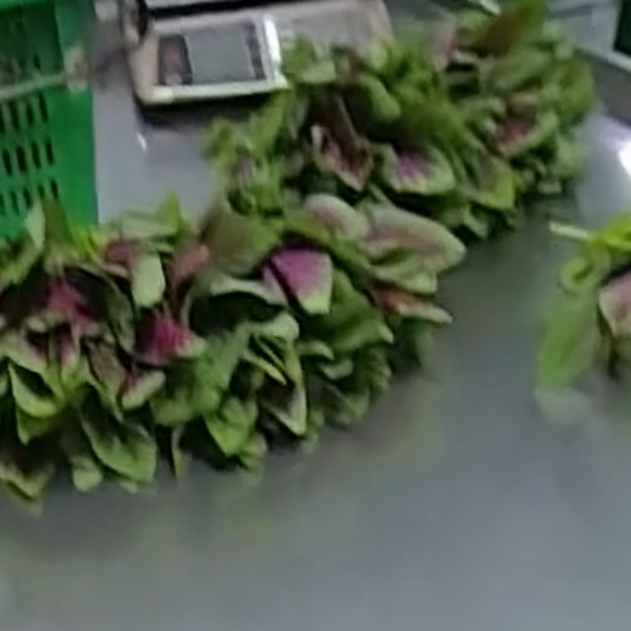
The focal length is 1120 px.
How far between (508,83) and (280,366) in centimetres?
46.8

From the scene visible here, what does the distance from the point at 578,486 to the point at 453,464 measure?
0.296ft

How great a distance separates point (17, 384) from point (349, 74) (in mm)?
414

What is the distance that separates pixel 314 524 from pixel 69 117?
438mm

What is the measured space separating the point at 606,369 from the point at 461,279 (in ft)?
0.658

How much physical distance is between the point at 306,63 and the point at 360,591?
1.589ft

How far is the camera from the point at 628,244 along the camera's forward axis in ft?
3.267

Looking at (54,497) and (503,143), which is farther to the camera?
(503,143)

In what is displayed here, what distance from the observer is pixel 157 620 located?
2.346ft

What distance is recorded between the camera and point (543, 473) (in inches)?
31.70

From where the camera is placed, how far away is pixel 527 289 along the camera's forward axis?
1.080 m

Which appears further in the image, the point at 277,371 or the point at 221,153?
the point at 221,153

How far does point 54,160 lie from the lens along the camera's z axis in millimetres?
1015

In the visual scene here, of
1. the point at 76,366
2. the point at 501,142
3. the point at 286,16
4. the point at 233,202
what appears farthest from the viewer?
the point at 286,16

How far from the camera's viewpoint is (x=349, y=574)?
0.725 meters

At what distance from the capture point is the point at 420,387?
3.073 ft

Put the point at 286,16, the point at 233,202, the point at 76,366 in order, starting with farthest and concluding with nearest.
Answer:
the point at 286,16 > the point at 233,202 > the point at 76,366

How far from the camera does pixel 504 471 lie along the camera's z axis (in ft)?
2.671

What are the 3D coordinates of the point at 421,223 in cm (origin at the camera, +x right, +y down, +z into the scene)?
(8.8, -7.5, 98.4)

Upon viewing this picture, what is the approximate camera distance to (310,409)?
0.863 m

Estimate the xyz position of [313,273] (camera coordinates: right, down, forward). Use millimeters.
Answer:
(-3, -30, 848)

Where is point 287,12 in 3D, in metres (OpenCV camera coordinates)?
(-0.037, -0.353, 1.395)
